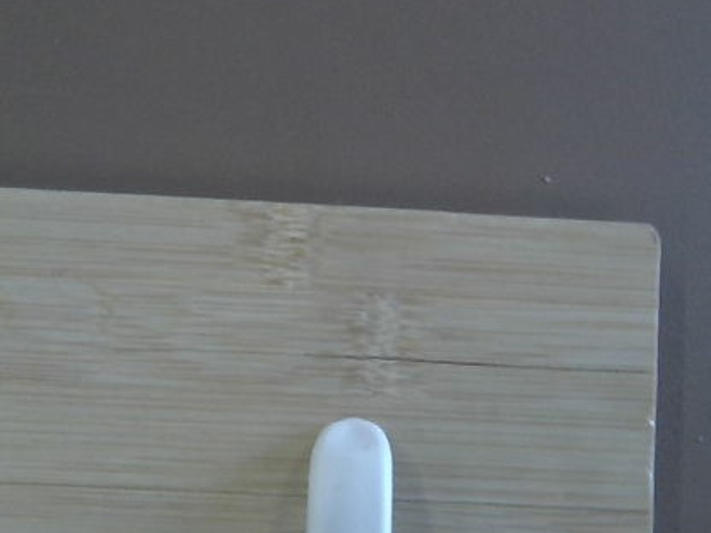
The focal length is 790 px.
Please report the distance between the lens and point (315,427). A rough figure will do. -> 17 centimeters.
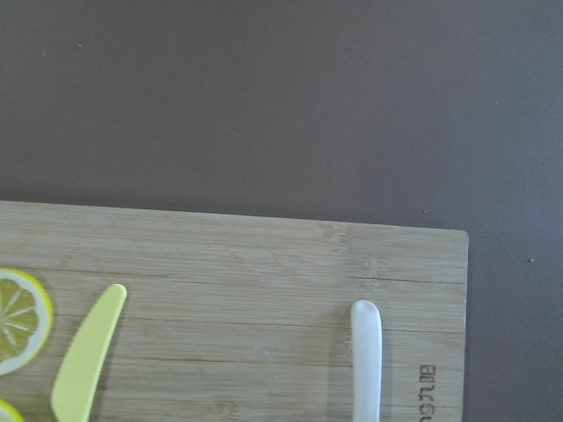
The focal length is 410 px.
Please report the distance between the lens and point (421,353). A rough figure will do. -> 25 centimeters.
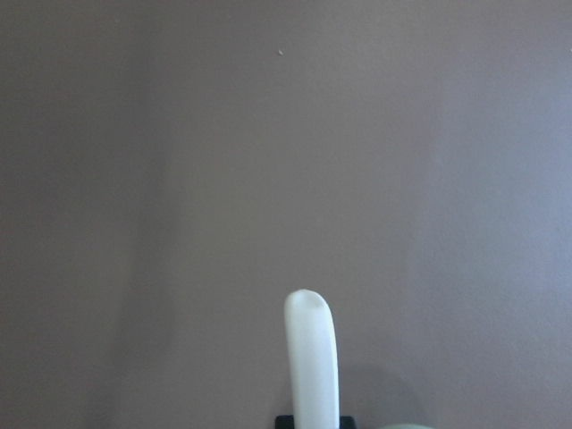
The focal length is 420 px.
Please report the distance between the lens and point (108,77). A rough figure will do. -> 26 centimeters.
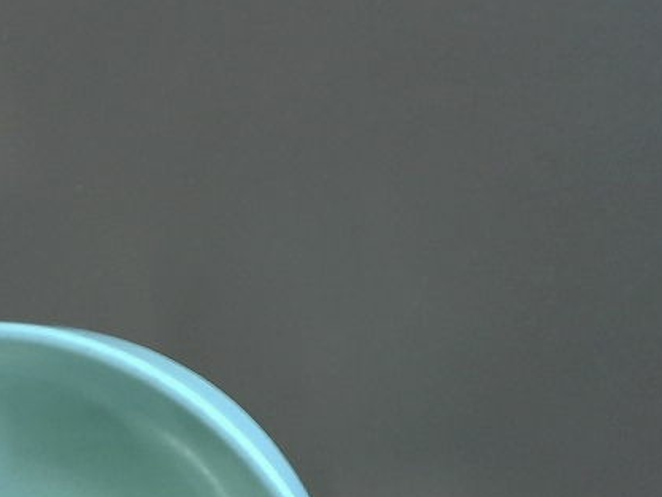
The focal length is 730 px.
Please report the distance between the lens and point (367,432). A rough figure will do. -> 21 centimeters.
